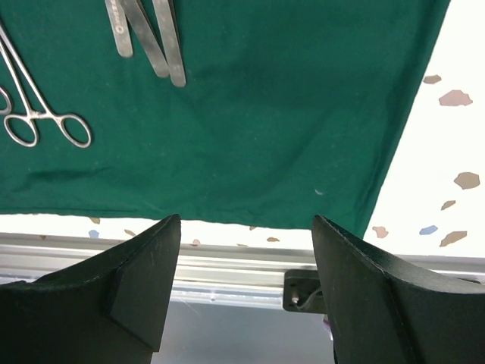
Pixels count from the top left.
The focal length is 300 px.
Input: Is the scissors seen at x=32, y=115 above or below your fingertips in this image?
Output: above
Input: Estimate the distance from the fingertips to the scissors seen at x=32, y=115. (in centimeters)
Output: 19.7
